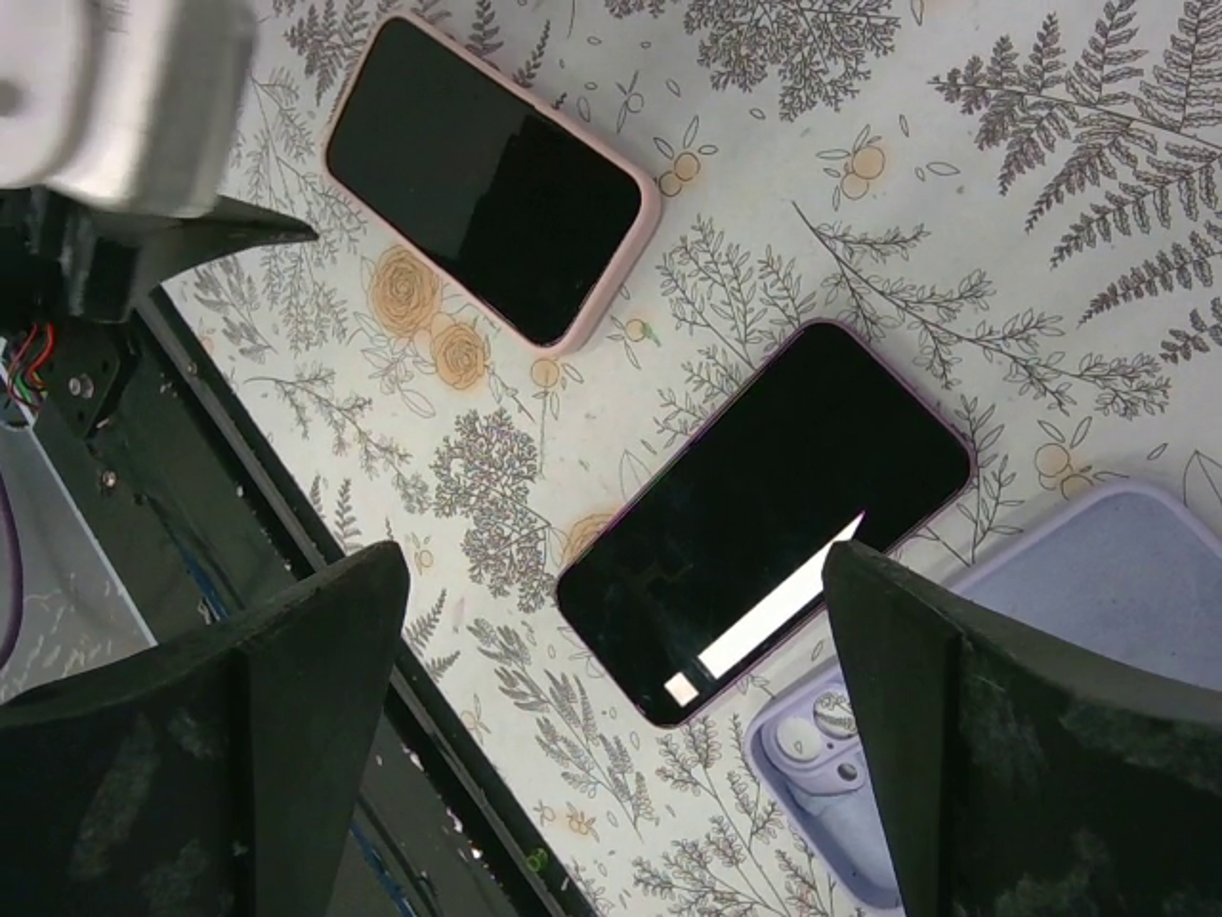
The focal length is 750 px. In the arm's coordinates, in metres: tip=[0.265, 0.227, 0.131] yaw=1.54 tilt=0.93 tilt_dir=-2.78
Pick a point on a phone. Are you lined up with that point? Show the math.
Phone: at (825, 453)
Spot straight below the gripper: (766, 513)
Gap right in the image ≈ 0.019 m
Gap up in the image ≈ 0.020 m
Image right, in the arm's axes = (cos(yaw), sin(yaw)) = (cos(1.54), sin(1.54)) = (0.031, 1.000)
Image up, in the arm's axes = (-sin(yaw), cos(yaw)) = (-1.000, 0.031)
Move = gap right × image right + gap up × image up = 0.019 × (0.031, 1.000) + 0.020 × (-1.000, 0.031) = (-0.019, 0.020) m
Goal = tip + move = (0.265, 0.227) + (-0.019, 0.020) = (0.246, 0.247) m
Length of the move = √((-0.019)² + 0.020²) = 0.028 m
Lined up (within 0.02 m)? 0.028 ≥ 0.02, so no
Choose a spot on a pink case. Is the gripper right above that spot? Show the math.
Pink case: at (634, 243)
Spot straight below the gripper: (766, 513)
Gap right in the image ≈ -0.046 m
Gap up in the image ≈ 0.094 m
Image right, in the arm's axes = (cos(yaw), sin(yaw)) = (cos(1.54), sin(1.54)) = (0.031, 1.000)
Image up, in the arm's axes = (-sin(yaw), cos(yaw)) = (-1.000, 0.031)
Move = gap right × image right + gap up × image up = -0.046 × (0.031, 1.000) + 0.094 × (-1.000, 0.031) = (-0.095, -0.043) m
Goal = tip + move = (0.265, 0.227) + (-0.095, -0.043) = (0.170, 0.184) m
Length of the move = √((-0.095)² + (-0.043)²) = 0.104 m
Lined up (within 0.02 m)? 0.104 ≥ 0.02, so no
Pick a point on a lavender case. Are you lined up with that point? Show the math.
Lavender case: at (1117, 574)
Spot straight below the gripper: (766, 513)
Gap right in the image ≈ 0.099 m
Gap up in the image ≈ -0.014 m
Image right, in the arm's axes = (cos(yaw), sin(yaw)) = (cos(1.54), sin(1.54)) = (0.031, 1.000)
Image up, in the arm's axes = (-sin(yaw), cos(yaw)) = (-1.000, 0.031)
Move = gap right × image right + gap up × image up = 0.099 × (0.031, 1.000) + (-0.014) × (-1.000, 0.031) = (0.017, 0.099) m
Goal = tip + move = (0.265, 0.227) + (0.017, 0.099) = (0.282, 0.326) m
Length of the move = √(0.017² + 0.099²) = 0.100 m
Lined up (within 0.02 m)? 0.100 ≥ 0.02, so no
